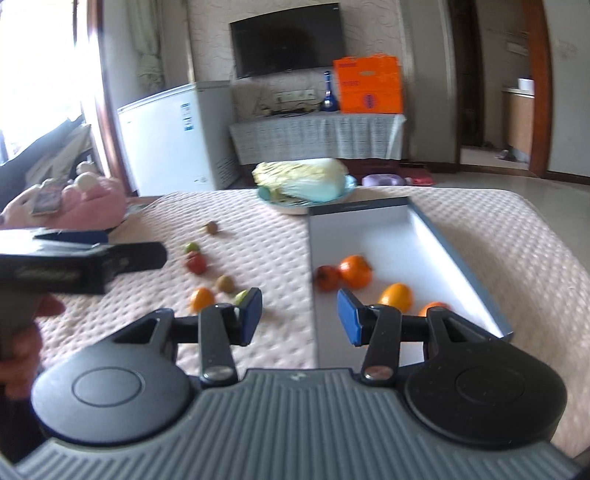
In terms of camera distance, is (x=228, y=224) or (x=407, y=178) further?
(x=407, y=178)

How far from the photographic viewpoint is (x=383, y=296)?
0.865ft

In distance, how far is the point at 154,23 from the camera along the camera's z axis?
179.8cm

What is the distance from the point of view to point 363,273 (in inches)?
11.60

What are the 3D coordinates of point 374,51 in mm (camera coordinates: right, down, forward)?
(581, -1343, 1734)

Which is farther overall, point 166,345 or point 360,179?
point 360,179

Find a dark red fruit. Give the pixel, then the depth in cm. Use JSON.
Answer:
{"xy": [326, 278], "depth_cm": 29.8}

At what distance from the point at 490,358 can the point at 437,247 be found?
308mm

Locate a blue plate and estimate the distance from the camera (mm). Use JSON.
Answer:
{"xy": [350, 184], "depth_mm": 532}

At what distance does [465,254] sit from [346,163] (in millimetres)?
1556

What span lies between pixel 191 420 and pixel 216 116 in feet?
6.886

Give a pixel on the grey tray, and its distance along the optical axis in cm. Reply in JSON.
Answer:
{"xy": [454, 256], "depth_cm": 28.5}

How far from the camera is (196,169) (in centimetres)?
187.4

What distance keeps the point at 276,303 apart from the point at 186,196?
1.638 feet

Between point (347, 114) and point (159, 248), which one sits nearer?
point (159, 248)

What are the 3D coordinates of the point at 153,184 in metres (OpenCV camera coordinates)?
(-1.198, -0.348, 2.026)

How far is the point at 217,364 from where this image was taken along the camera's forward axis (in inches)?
2.32

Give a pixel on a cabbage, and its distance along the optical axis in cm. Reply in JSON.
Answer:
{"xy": [301, 181], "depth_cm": 51.6}

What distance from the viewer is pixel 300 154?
6.139 feet

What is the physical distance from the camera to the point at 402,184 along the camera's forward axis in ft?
5.569

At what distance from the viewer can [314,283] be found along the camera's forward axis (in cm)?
32.2
